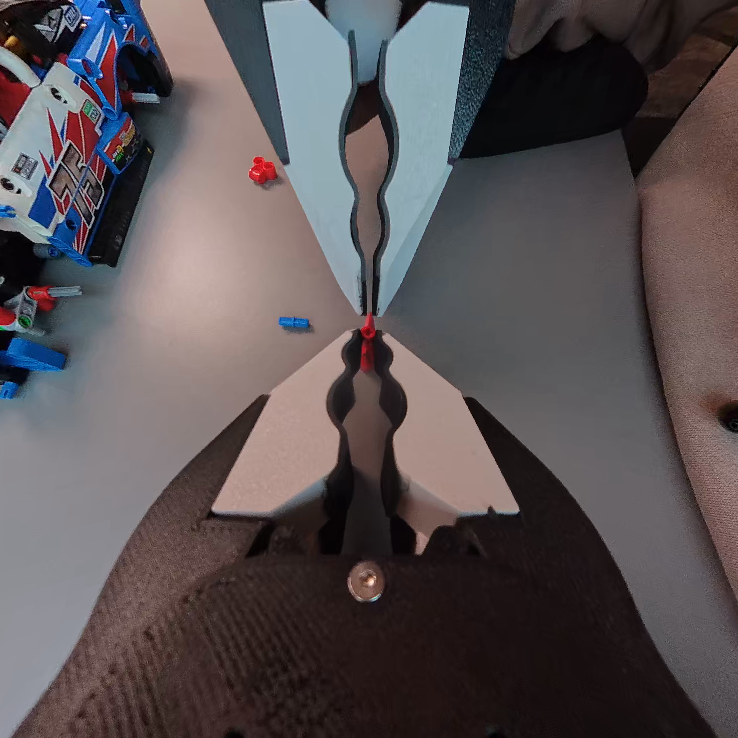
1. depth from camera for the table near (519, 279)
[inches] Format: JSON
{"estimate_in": 7.2}
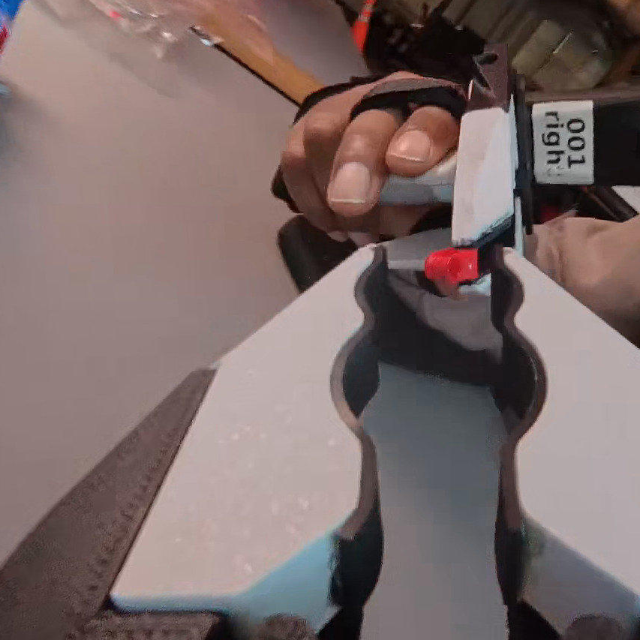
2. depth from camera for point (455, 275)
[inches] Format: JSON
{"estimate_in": 6.1}
